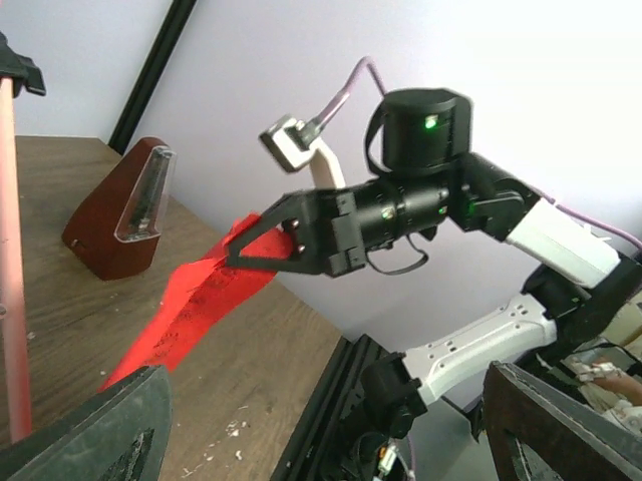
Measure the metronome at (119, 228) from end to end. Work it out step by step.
True span ≈ 17.9 cm
Edges: (87, 265), (172, 172)
Span in pixels = √((172 − 87)² + (265 − 172)²) = 126 px
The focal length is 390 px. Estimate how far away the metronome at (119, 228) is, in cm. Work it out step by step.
Depth = focal length × true span / span in pixels = 390 × 17.9 / 126 = 55.4 cm
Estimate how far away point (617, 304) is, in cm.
45.7
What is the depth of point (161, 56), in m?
0.86
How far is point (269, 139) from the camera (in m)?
0.31
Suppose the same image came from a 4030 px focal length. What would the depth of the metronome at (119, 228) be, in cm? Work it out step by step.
Depth = focal length × true span / span in pixels = 4030 × 17.9 / 126 = 572.5 cm
